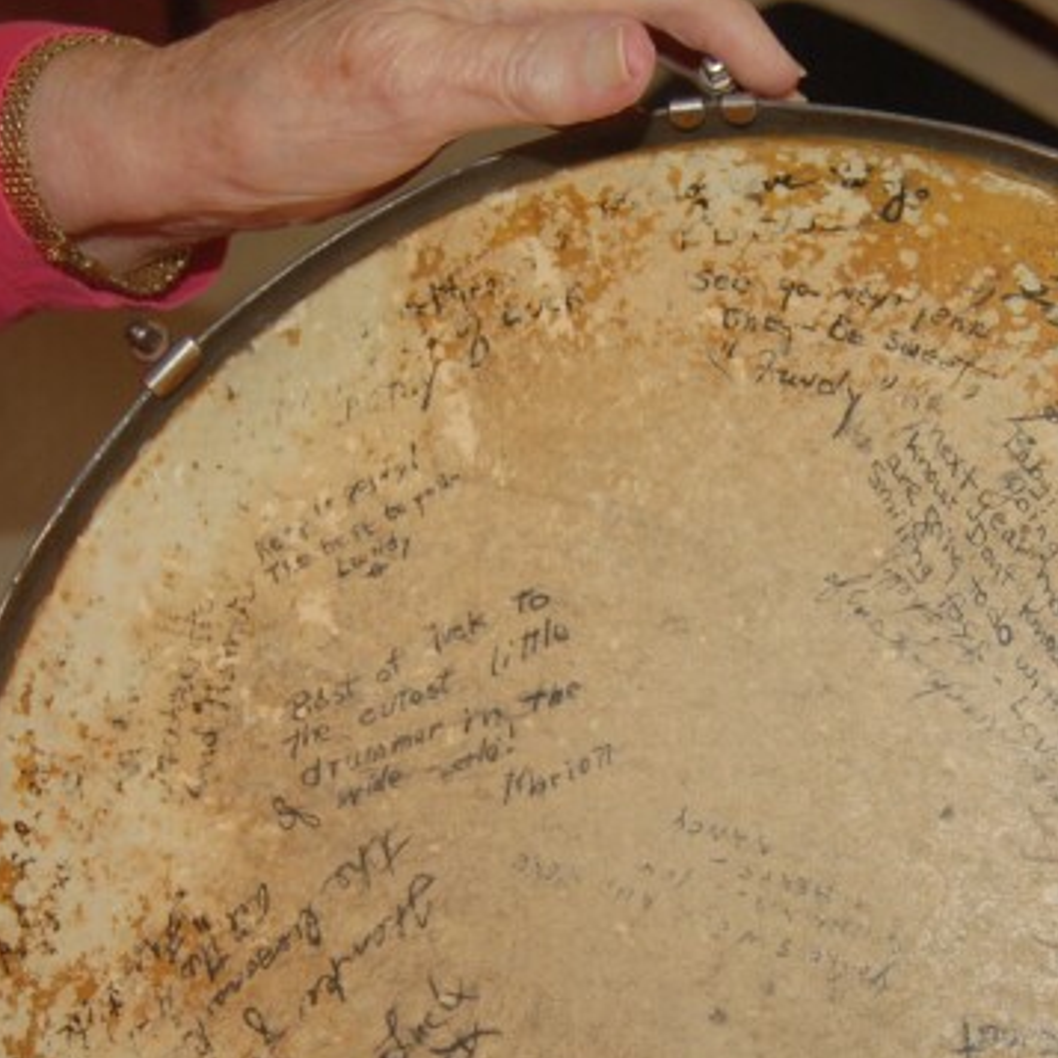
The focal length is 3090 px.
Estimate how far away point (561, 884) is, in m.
0.664
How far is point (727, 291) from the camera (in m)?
0.672
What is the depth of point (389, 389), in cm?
68.4
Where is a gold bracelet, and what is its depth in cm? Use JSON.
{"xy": [31, 194], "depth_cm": 71.4}
